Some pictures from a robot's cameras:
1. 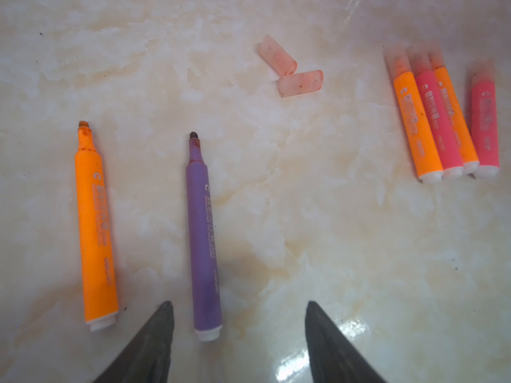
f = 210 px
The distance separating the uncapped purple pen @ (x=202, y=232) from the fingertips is 2.0 inches.
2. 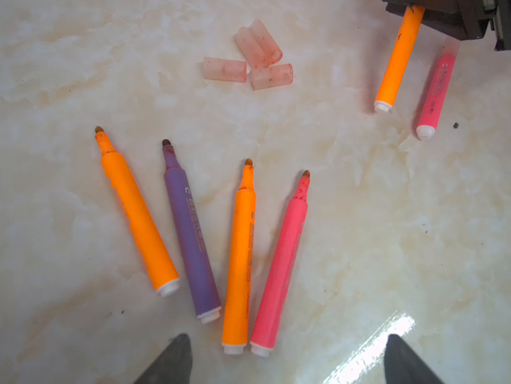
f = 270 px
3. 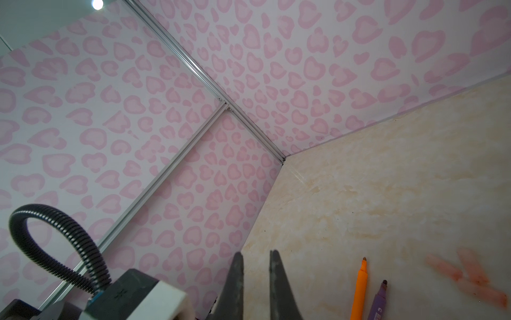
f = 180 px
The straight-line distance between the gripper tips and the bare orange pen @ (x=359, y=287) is 12.6 inches.
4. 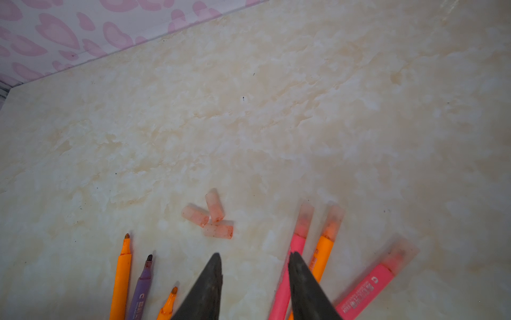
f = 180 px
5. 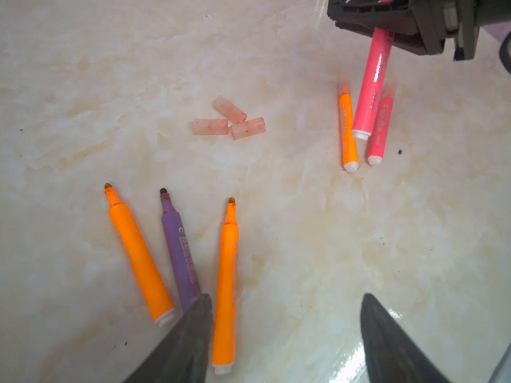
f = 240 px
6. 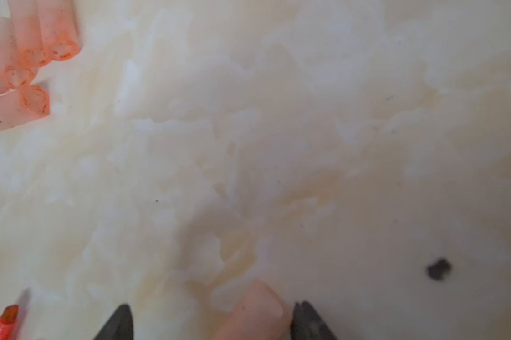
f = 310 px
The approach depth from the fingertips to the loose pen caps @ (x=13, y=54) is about 3.8 inches.
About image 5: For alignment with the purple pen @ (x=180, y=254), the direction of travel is left.
